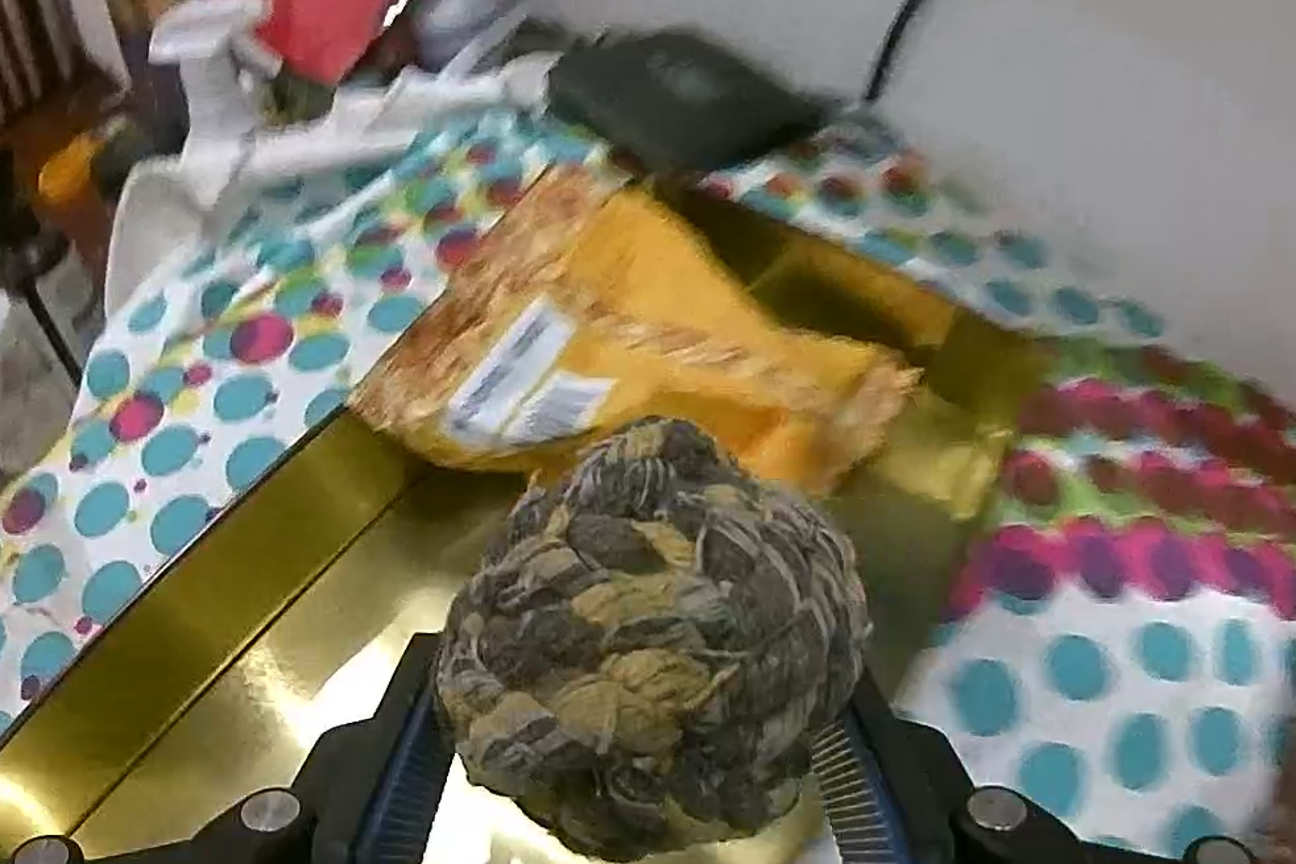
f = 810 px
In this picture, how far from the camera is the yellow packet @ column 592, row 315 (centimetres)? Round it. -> 23 centimetres
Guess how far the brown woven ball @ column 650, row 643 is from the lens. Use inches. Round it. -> 3 inches
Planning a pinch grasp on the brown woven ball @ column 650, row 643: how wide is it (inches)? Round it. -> 2 inches
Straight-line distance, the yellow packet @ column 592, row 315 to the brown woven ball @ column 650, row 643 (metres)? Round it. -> 0.16 metres
